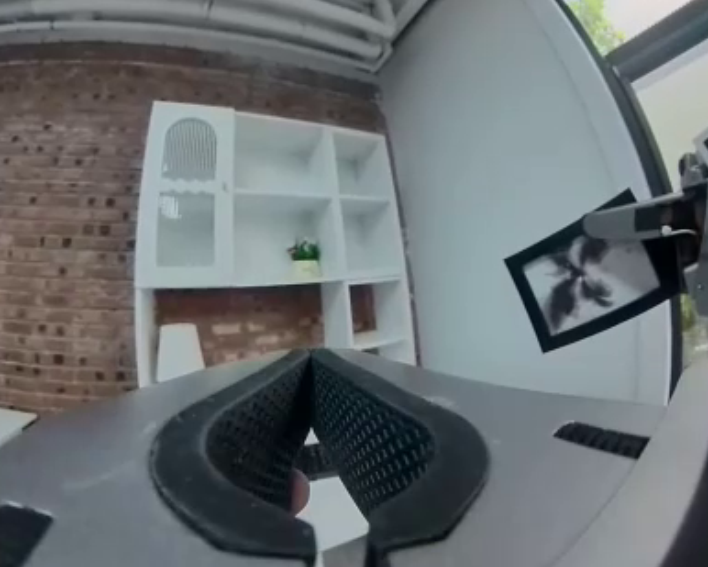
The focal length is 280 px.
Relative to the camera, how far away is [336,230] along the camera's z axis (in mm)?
1027

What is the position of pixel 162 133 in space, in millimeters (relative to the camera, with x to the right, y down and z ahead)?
(-629, -476, 682)

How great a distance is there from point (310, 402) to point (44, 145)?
4.972ft

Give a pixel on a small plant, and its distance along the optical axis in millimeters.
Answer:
(301, 252), 1097 millimeters

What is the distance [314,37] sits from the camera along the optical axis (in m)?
1.046

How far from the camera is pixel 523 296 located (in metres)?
0.289

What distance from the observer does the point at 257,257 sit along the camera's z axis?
3.601 ft

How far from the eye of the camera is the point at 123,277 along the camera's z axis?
2.886 ft

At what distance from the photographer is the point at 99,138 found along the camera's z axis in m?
0.777

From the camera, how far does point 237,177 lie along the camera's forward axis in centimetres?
104.2

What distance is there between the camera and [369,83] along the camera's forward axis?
154.3cm

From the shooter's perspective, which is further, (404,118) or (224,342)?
(404,118)

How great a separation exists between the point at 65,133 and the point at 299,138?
1.100 meters

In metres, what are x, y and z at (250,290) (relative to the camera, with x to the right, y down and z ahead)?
(-0.436, 0.043, 1.142)

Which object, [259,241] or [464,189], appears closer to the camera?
[259,241]

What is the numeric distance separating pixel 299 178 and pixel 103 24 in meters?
1.307

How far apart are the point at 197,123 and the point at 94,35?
3.328 ft

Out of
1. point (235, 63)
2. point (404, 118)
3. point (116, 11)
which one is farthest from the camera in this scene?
point (404, 118)
